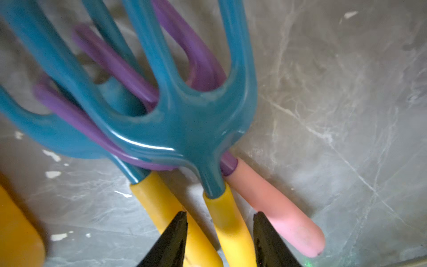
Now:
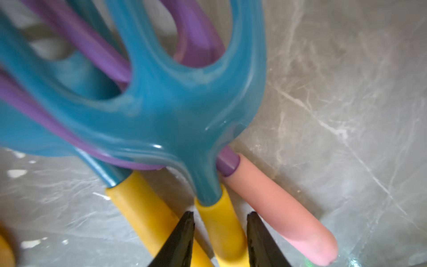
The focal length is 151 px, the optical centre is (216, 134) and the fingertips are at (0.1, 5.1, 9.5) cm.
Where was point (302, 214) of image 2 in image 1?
[293, 211]
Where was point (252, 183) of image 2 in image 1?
[247, 182]
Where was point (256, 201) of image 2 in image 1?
[251, 197]
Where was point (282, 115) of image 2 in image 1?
[275, 123]
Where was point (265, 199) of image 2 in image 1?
[260, 196]
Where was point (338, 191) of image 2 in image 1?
[328, 189]
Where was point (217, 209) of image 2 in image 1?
[221, 201]
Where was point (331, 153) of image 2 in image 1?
[319, 155]
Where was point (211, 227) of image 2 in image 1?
[215, 216]
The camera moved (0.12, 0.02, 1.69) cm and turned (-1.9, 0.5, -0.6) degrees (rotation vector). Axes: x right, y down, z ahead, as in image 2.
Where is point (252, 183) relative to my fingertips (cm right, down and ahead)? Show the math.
Match in image 1: (247, 182)
Lens distortion: small
Corrected for the turn = (247, 182) rotated by (1.9, -0.5, 0.6) degrees = (245, 177)
Disparity in x = 245 - 252 = -7 px, too small to triangulate
Estimated depth: about 8.5 cm
Right of the camera: about 2.0 cm
Down from the camera: about 2.6 cm
Offset = (right, down, depth) - fingertips = (2.0, 2.6, 8.5) - (0.1, 5.1, 9.5) = (1.9, -2.5, -1.0) cm
Would the fingertips close on that exact spot? no
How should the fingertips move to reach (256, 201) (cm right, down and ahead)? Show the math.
Match in image 1: (251, 197)
Lens distortion: small
Corrected for the turn = (251, 197) rotated by (1.9, -0.5, 0.6) degrees = (249, 191)
Disparity in y = 191 - 201 = -10 px
Pixels from centre = 191 - 134 = 57 px
Depth = (focal length * move down - pixels from centre * move ahead) / disparity = (151 * 0.02 - 57 * 1.69) / (-10) = (3.02 - 96.33) / (-10) = -93.31 / (-10) = 9.3 cm
Right of the camera: about 2.4 cm
Down from the camera: about 3.9 cm
Offset = (right, down, depth) - fingertips = (2.4, 3.9, 9.3) - (0.1, 5.1, 9.5) = (2.3, -1.2, -0.2) cm
Would the fingertips close on that exact spot? maybe
